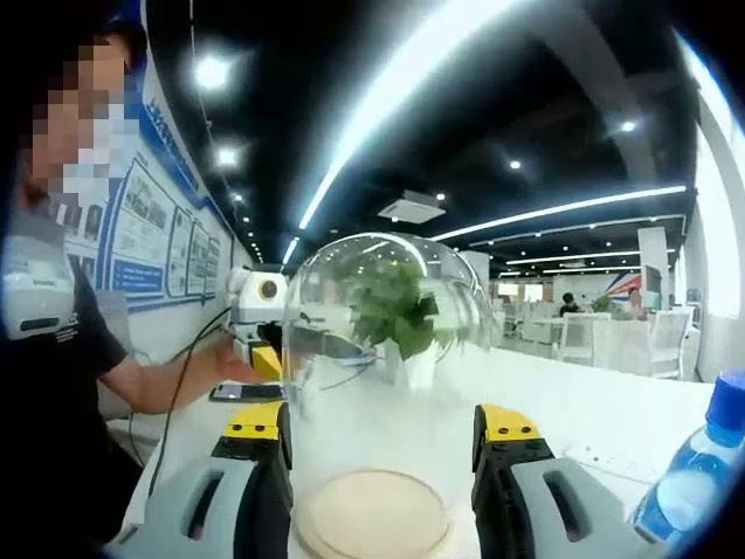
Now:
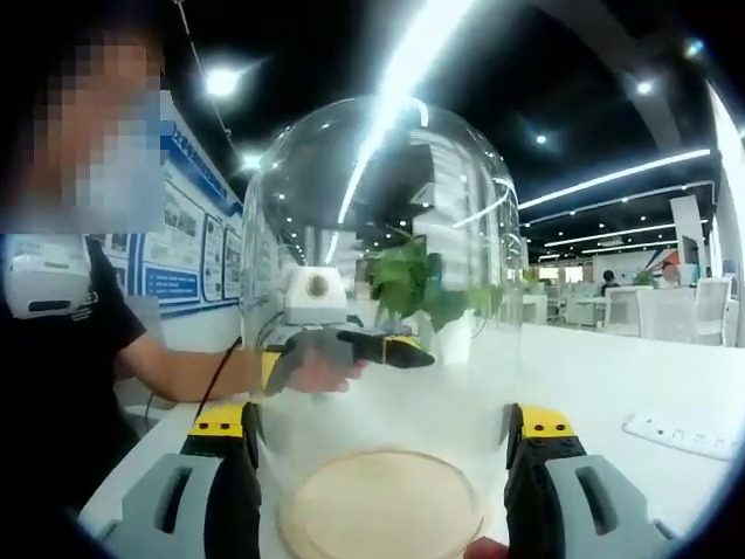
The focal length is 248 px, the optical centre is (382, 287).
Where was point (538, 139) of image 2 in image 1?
[512, 165]
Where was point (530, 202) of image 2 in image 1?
[496, 222]
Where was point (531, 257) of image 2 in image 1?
[492, 273]
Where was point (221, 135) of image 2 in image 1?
[202, 126]
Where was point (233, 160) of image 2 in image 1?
[209, 153]
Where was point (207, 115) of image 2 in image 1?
[191, 104]
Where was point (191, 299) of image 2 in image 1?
[155, 294]
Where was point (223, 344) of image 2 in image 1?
[184, 341]
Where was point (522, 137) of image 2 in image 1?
[496, 161]
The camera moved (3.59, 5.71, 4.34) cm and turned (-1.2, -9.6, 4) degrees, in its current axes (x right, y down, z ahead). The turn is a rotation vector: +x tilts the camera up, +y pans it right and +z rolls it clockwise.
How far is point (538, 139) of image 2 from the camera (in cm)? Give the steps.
Same point in image 1: (512, 165)
Lens distortion: too large to triangulate
Depth by eye ≈ 220.9 cm
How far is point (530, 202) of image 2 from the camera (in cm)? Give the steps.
Same point in image 1: (496, 222)
Lens distortion: too large to triangulate
Depth by eye ≈ 371.4 cm
